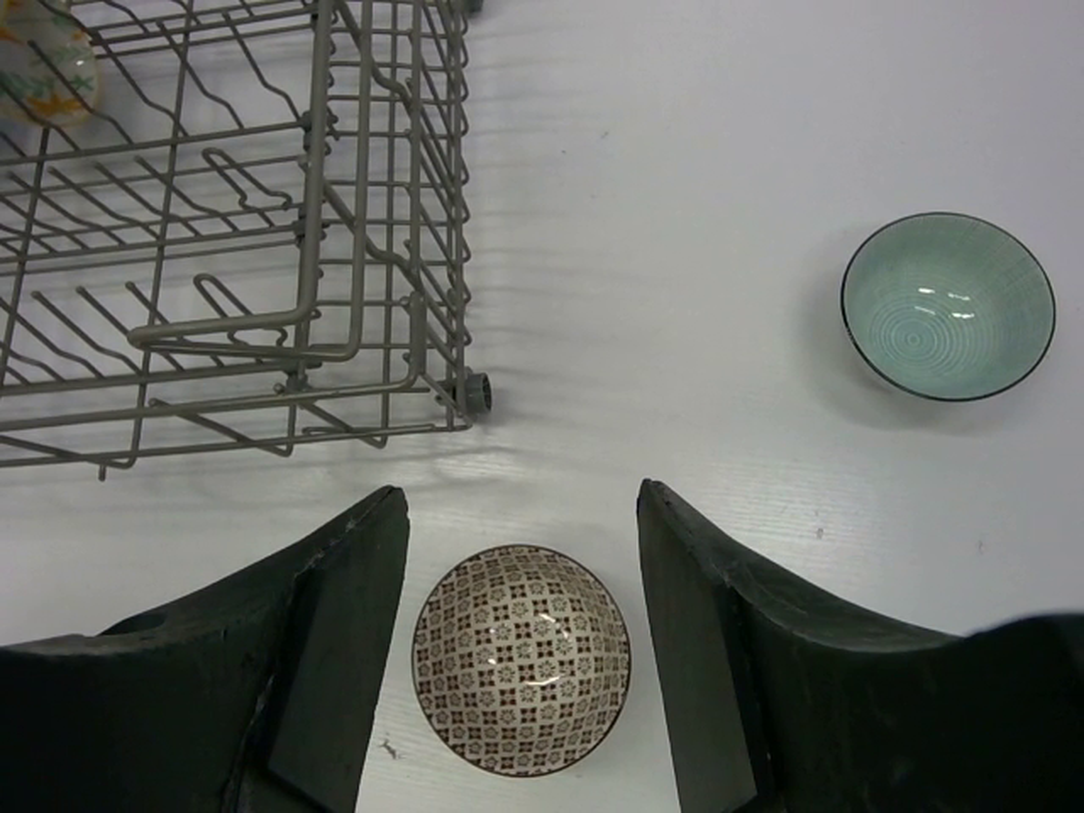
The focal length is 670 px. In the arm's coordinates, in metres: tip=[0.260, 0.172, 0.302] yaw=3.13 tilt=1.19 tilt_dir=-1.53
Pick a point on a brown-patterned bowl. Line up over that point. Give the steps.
Brown-patterned bowl: at (522, 658)
Going straight down, the gripper lands at: (593, 571)
Gap right in the picture ≈ -0.047 m
Gap up in the picture ≈ -0.046 m
Picture right, in the arm's axes = (cos(yaw), sin(yaw)) = (cos(3.13), sin(3.13)) = (-1.000, 0.012)
Picture up, in the arm's axes = (-sin(yaw), cos(yaw)) = (-0.012, -1.000)
Move = gap right × picture right + gap up × picture up = -0.047 × (-1.000, 0.012) + (-0.046) × (-0.012, -1.000) = (0.048, 0.045) m
New position = tip + move = (0.260, 0.172) + (0.048, 0.045) = (0.308, 0.217) m
Distance to move = √(0.048² + 0.045²) = 0.066 m
Lined up before the move (within 0.02 m)? 0.066 ≥ 0.02, so no
